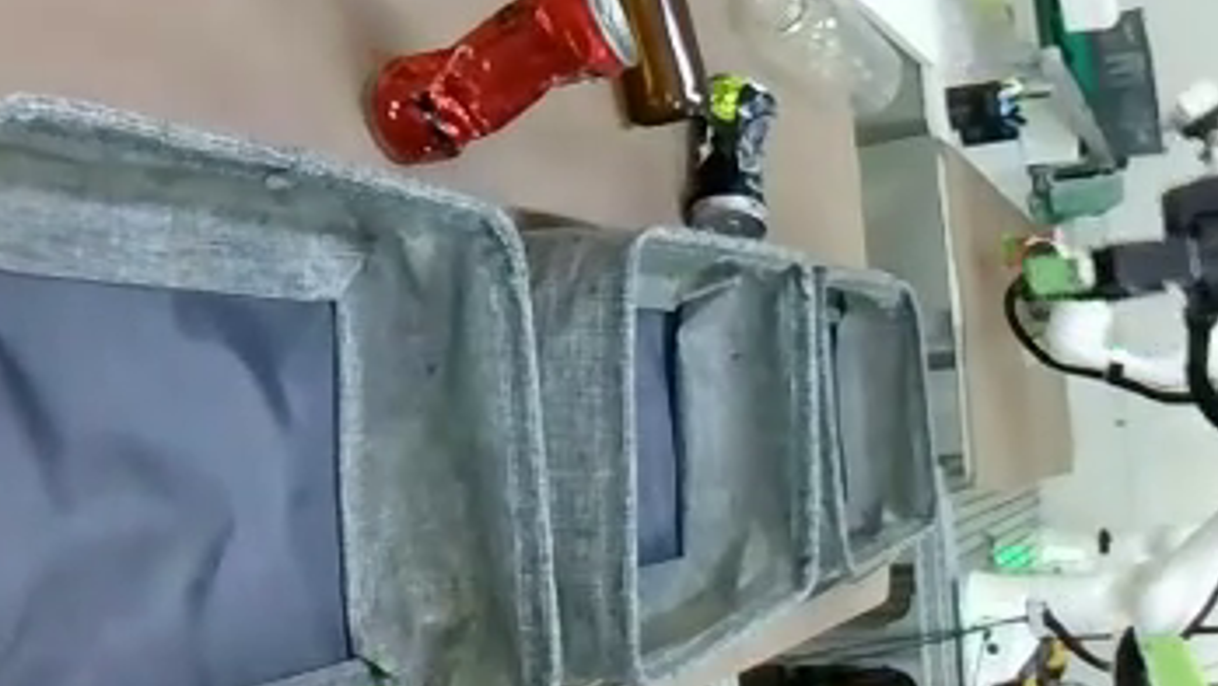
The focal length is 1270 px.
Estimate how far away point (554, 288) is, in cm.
57.8
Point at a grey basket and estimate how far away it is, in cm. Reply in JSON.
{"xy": [36, 201], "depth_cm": 40.0}
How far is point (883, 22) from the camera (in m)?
1.46
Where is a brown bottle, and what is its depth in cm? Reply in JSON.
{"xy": [673, 99], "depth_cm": 80.3}
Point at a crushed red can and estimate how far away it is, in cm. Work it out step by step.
Pixel: (432, 99)
Edge pixels: (476, 25), (519, 113)
Apparent size = √((519 - 476)² + (113 - 25)²) = 98 px
Real size ≈ 4.5 cm
Depth = focal length · real size / apparent size = 1270 · 4.5 / 98 = 58.3 cm
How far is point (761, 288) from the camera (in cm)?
81.4
